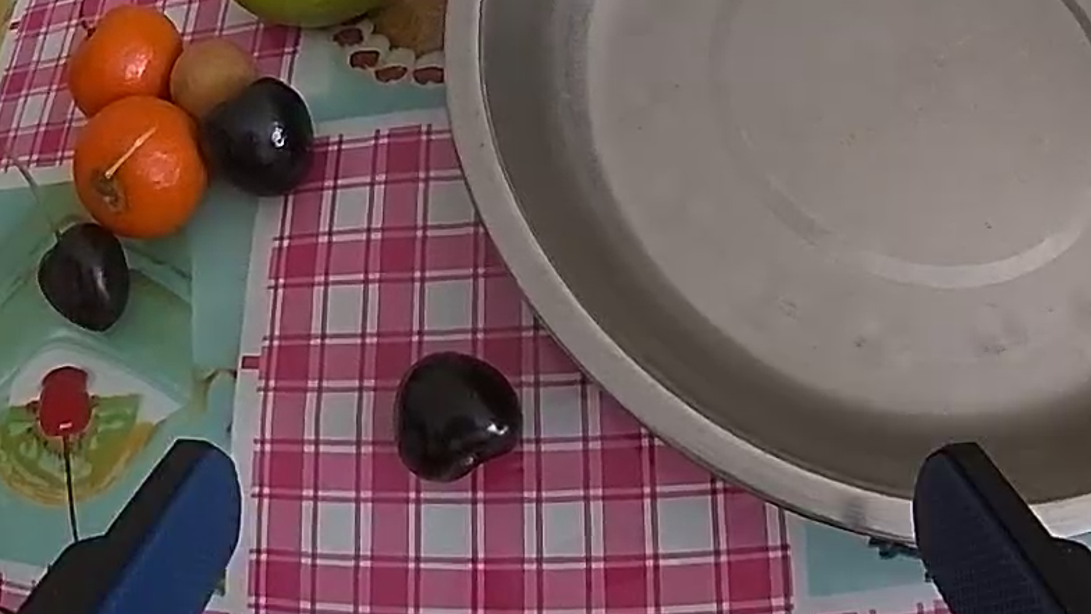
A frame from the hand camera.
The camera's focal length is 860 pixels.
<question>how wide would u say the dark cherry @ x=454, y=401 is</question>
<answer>2.7 cm</answer>
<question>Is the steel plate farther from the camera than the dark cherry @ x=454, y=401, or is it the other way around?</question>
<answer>the steel plate</answer>
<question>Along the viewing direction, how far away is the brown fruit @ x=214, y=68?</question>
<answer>21.6 cm</answer>
